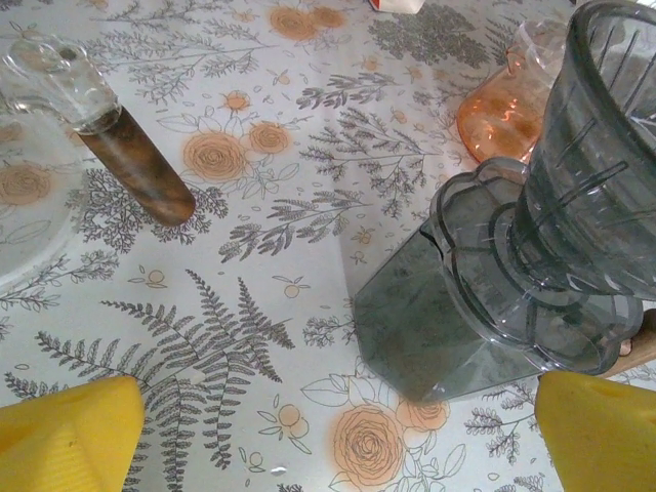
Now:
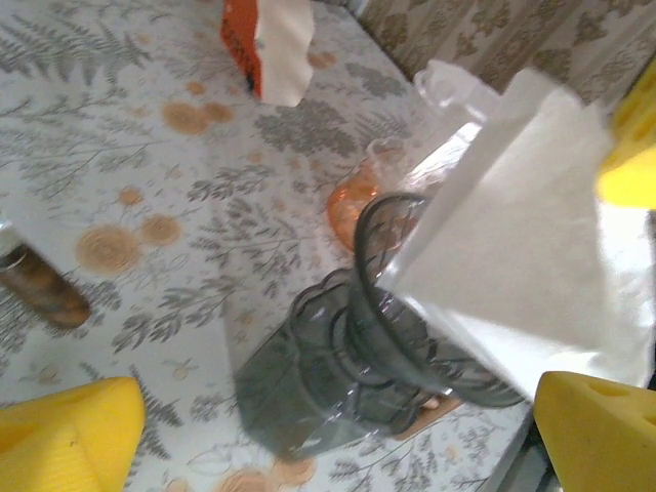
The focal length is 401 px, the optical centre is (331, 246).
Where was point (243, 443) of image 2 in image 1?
[362, 375]
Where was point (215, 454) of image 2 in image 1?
[331, 383]
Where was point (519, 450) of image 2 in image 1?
out of view
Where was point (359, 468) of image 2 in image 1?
[502, 423]
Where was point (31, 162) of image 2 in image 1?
[139, 65]
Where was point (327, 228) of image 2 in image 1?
[456, 144]
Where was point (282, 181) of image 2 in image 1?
[402, 91]
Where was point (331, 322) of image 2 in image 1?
[490, 221]
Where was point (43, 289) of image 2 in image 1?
[141, 167]
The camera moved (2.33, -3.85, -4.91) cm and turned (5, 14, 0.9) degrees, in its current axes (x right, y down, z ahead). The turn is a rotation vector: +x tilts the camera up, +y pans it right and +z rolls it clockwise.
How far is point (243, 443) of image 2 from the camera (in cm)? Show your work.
Same point in image 1: (362, 375)
Lens distortion: small
Corrected for the turn = (362, 375) rotated by (-5, -14, -0.9) degrees = (265, 417)
Disparity in y = 417 - 443 = -26 px
Pixels from centre = 417 - 246 = 171 px
Depth = (focal length * move down - pixels from centre * move ahead) / disparity = (401 * (-3.85) - 171 * (-4.91)) / (-26) = (-1543.85 - (-839.61)) / (-26) = -704.24 / (-26) = 27.1 cm
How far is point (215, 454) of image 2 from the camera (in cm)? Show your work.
Same point in image 1: (331, 383)
Lens distortion: small
Corrected for the turn = (331, 383) rotated by (-5, -14, -0.9) degrees = (232, 429)
Disparity in y = 429 - 454 = -25 px
Pixels from centre = 429 - 246 = 183 px
Depth = (focal length * move down - pixels from centre * move ahead) / disparity = (401 * (-3.85) - 183 * (-4.91)) / (-25) = (-1543.85 - (-898.53)) / (-25) = -645.32 / (-25) = 25.8 cm
